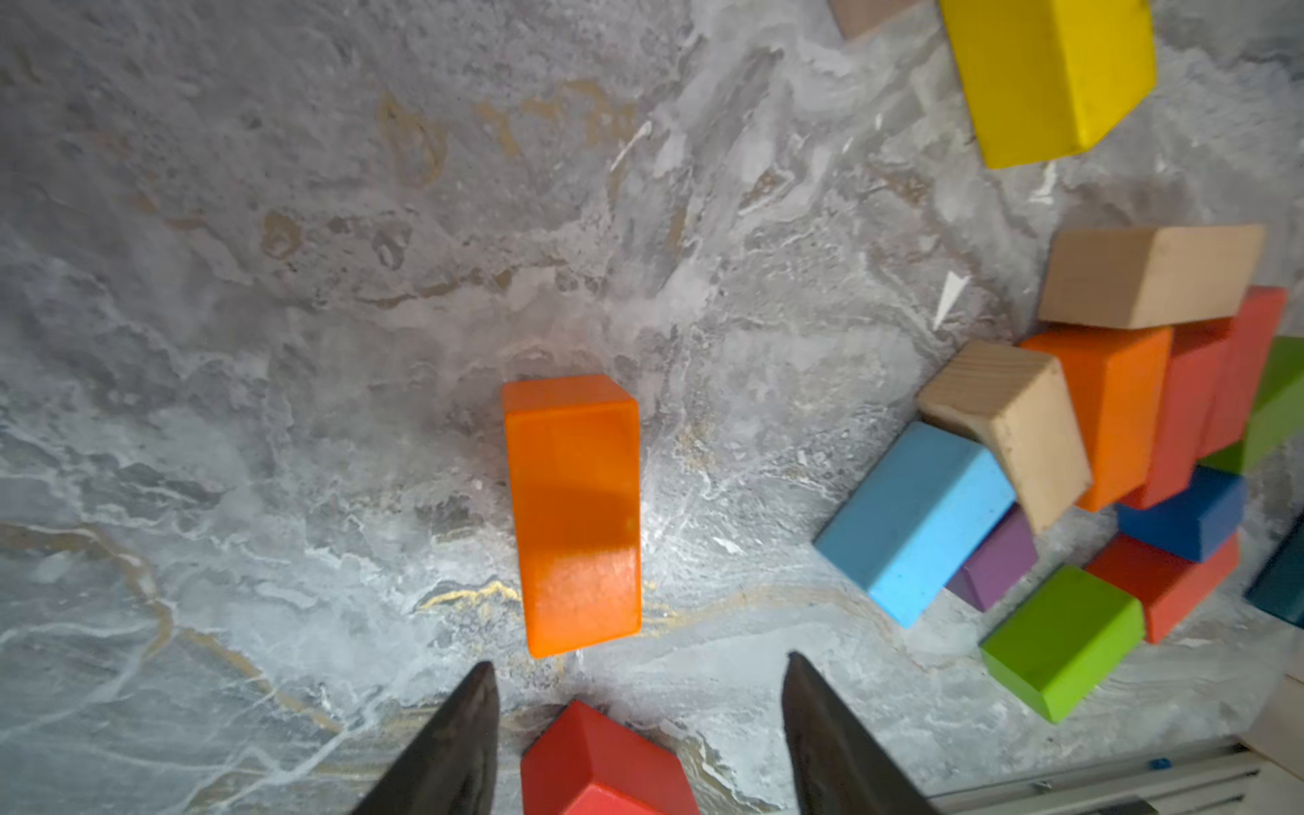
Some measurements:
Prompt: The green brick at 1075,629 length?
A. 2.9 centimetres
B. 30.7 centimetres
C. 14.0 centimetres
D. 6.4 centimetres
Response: D

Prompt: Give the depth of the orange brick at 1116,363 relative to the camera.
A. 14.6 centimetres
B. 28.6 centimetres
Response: A

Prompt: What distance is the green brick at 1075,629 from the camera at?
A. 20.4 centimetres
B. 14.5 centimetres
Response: A

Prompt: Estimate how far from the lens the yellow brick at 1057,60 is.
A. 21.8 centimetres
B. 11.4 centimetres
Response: B

